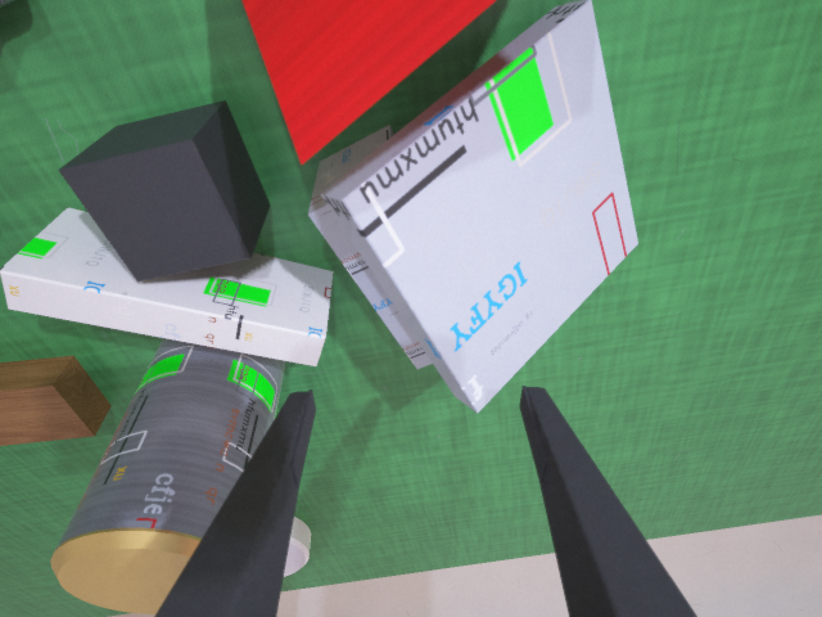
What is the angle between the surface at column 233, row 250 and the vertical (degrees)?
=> 90
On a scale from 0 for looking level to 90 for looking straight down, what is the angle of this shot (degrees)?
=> 51
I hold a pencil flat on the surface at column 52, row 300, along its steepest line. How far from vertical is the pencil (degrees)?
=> 90
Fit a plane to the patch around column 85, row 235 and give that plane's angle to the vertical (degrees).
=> 0
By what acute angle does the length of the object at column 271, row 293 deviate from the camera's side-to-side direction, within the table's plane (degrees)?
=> 19
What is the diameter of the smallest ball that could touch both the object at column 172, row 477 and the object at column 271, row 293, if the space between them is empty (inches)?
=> 0.8
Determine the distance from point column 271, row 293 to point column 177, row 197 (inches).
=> 2.4
